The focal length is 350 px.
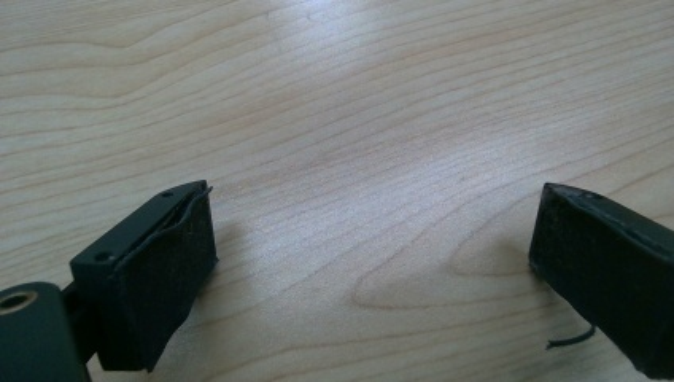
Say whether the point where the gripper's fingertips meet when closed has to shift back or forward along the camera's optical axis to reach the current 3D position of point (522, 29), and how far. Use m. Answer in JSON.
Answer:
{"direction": "forward", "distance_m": 0.022}

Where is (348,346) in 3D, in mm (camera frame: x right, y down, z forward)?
(3, 40, 88)

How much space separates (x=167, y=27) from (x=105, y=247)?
111 mm

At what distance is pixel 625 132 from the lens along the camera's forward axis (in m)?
0.115

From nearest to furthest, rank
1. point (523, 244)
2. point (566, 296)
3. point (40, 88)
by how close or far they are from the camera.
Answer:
1. point (566, 296)
2. point (523, 244)
3. point (40, 88)

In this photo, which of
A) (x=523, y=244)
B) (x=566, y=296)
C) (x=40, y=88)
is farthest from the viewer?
(x=40, y=88)

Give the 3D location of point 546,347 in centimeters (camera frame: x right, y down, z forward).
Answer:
(5.4, 4.0, 8.8)

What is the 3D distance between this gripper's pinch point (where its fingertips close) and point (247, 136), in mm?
47

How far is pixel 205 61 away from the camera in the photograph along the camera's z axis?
0.129 meters

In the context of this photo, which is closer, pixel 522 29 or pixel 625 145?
pixel 625 145

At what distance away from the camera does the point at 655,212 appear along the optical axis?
103 mm

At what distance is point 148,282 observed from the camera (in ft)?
0.208

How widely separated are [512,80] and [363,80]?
0.054m

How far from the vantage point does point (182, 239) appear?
0.240 ft

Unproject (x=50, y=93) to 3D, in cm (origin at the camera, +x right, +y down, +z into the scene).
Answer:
(-10.4, -3.5, 12.4)

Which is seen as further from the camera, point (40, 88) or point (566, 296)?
point (40, 88)

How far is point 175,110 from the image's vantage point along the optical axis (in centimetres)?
12.0

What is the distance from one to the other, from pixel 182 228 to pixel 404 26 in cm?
11.4

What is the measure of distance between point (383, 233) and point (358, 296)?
2.0 cm

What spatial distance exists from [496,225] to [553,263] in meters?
0.023

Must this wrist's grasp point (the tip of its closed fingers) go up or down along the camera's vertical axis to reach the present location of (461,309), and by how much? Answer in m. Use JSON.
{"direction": "down", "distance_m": 0.024}

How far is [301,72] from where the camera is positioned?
0.127 meters

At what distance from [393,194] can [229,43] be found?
8.7cm

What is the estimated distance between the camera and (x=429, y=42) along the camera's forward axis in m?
0.133

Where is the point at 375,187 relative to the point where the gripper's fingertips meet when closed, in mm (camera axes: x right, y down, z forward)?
(2, -9, -7)

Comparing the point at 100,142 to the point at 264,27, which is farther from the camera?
the point at 264,27

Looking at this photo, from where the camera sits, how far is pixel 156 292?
0.065m
